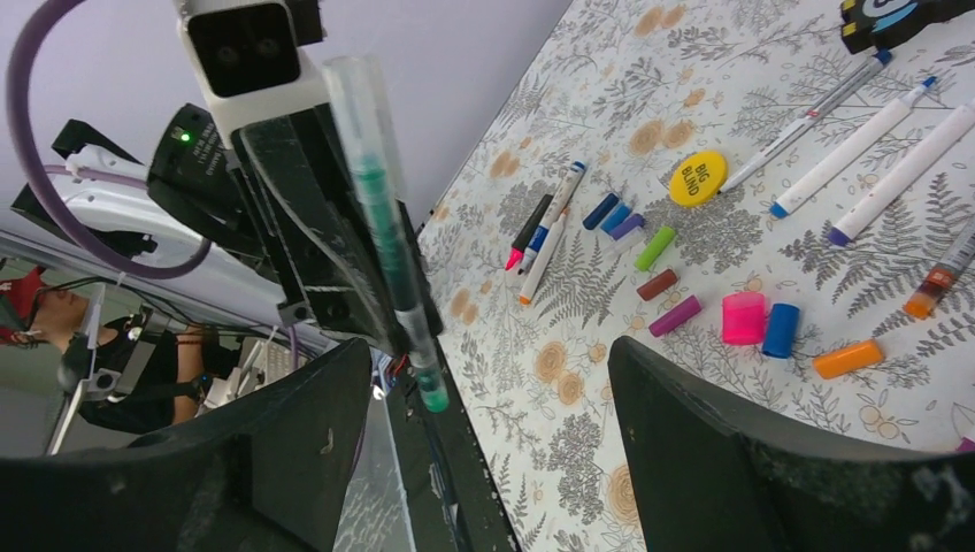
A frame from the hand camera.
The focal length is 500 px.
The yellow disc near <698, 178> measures 5.1 cm across.
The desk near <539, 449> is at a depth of 42.8 cm.
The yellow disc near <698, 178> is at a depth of 40.5 cm.
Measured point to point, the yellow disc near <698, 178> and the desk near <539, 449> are 26.2 cm apart.
